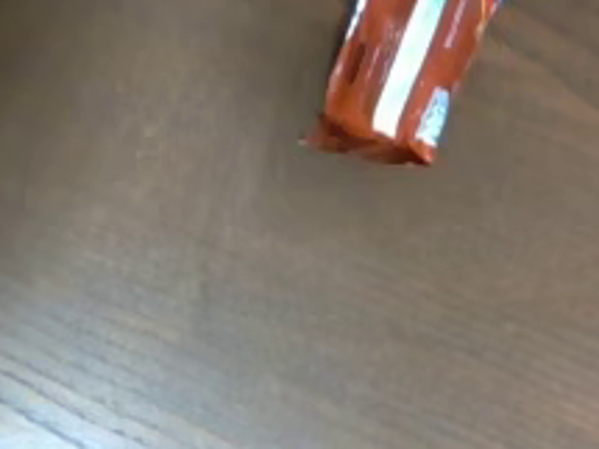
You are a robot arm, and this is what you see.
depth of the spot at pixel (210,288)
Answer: 13 in
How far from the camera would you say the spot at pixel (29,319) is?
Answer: 13 in
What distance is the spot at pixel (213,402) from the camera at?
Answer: 13 in
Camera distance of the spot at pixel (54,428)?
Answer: 13 in
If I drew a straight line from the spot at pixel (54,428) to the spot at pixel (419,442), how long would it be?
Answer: 5 in
